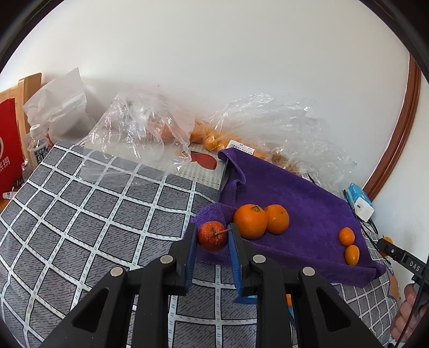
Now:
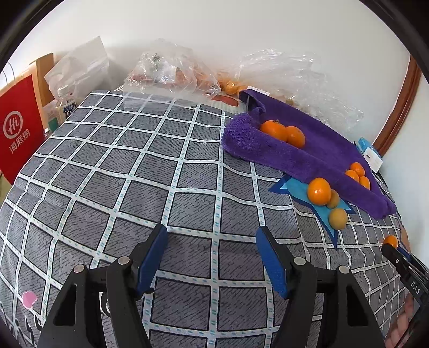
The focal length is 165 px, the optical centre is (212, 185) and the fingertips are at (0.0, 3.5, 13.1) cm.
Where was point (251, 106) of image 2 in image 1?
[230, 170]
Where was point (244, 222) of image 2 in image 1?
[200, 344]
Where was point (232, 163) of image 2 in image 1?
[193, 270]
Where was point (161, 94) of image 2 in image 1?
[124, 158]
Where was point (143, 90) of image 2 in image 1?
[105, 151]
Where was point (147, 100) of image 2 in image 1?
[108, 166]
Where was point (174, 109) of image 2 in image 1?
[135, 183]
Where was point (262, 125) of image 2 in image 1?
[237, 212]
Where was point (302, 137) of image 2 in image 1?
[286, 218]
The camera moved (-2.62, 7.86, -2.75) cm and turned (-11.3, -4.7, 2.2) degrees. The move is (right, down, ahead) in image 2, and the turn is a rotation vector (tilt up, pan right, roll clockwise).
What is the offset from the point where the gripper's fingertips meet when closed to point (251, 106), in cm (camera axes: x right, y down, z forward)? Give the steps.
Match in image 1: (230, 170)
Lens distortion: too large to triangulate
Depth by eye ≈ 25.6 cm
Right of the camera ≈ 6.9 cm
Down from the camera ≈ -13.8 cm
From the fingertips = (right, down, depth) - fingertips = (6.9, -13.8, 25.6) - (0.0, 3.5, 13.1) = (6.9, -17.3, 12.5) cm
Between the fingers? no
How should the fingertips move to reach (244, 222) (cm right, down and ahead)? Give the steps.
Match in image 1: (200, 344)
Lens distortion: too large to triangulate
Depth by eye ≈ 13.9 cm
Right of the camera = (x - centre x) · depth / focal length = (244 - 212) · 13.9 / 165 = 2.7 cm
Down from the camera = (y - centre y) · depth / focal length = (222 - 185) · 13.9 / 165 = 3.1 cm
From the fingertips = (right, down, depth) - fingertips = (2.7, 3.1, 13.9) - (0.0, 3.5, 13.1) = (2.7, -0.4, 0.8) cm
Between the fingers? maybe
